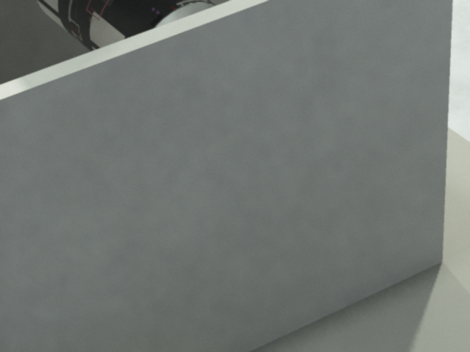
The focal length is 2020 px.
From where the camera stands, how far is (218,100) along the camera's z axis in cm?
102.9

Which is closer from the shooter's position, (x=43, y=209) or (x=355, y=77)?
(x=43, y=209)

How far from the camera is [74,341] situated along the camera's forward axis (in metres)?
1.048

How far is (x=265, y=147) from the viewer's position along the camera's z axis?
1.065 m

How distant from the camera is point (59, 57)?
133.4cm

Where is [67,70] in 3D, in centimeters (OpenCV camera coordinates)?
(-8.0, -5.0, 96.6)

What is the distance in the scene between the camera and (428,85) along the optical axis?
3.667 ft

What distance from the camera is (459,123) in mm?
2853

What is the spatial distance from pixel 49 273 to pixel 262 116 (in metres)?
0.139

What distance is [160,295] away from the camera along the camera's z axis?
1070 millimetres

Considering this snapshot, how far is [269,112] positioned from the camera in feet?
3.459

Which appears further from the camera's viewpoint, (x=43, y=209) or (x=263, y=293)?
(x=263, y=293)

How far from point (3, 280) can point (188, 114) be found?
0.411ft

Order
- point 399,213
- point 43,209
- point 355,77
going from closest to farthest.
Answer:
point 43,209 → point 355,77 → point 399,213

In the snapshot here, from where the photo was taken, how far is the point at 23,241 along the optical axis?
3.266 feet

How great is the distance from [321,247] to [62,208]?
186 mm

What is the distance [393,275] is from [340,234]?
0.061 meters

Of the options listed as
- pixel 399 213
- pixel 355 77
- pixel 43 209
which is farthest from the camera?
pixel 399 213

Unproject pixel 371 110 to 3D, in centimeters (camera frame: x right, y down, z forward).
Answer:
(7.4, -3.6, 110.0)

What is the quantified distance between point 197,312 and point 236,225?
0.053m

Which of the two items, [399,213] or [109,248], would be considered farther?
[399,213]

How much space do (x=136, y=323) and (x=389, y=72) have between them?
0.193 meters

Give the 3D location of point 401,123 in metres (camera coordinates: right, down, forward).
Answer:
(0.092, -0.029, 1.119)
